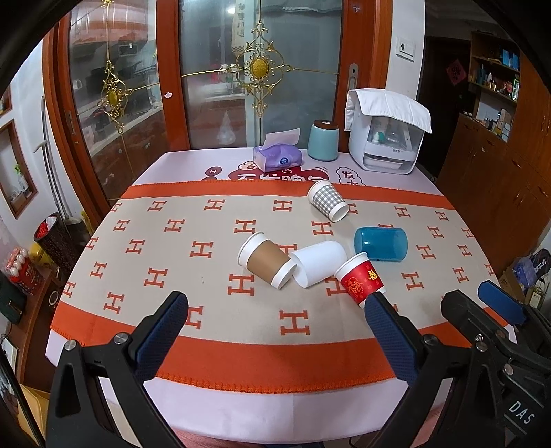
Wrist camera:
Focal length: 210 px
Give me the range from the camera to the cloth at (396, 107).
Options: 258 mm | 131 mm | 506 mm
506 mm
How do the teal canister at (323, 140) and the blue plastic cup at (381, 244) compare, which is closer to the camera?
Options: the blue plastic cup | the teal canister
the blue plastic cup
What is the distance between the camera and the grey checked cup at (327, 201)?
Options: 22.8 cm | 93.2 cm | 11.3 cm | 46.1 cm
46.1 cm
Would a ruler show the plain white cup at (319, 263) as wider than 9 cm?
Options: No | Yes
No
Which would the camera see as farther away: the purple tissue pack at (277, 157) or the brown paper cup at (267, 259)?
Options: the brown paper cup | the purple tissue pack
the purple tissue pack
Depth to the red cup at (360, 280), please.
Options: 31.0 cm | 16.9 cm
31.0 cm
